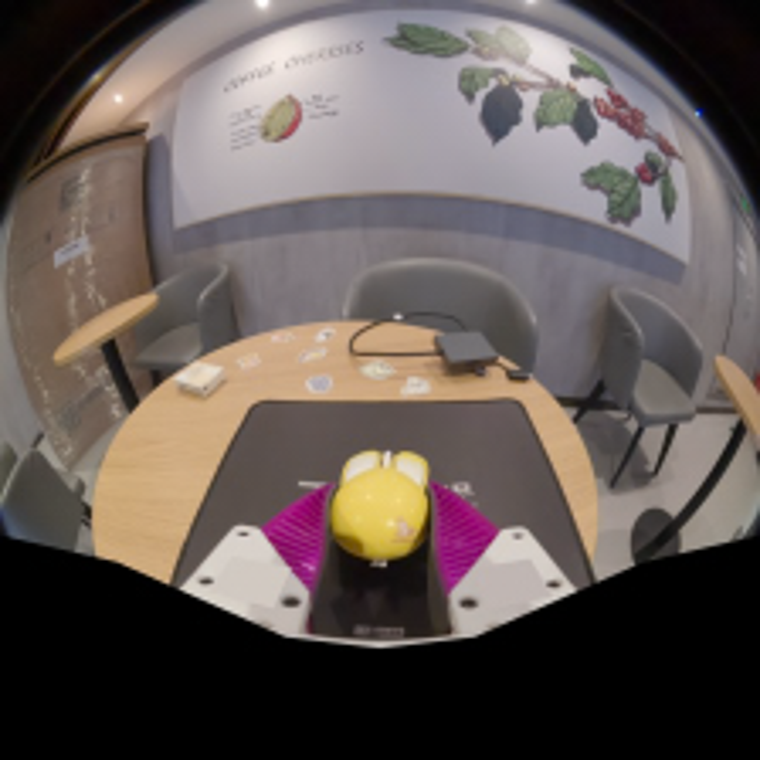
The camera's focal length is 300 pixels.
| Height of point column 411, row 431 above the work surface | 0.0 centimeters. |
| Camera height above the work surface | 19.4 centimeters. |
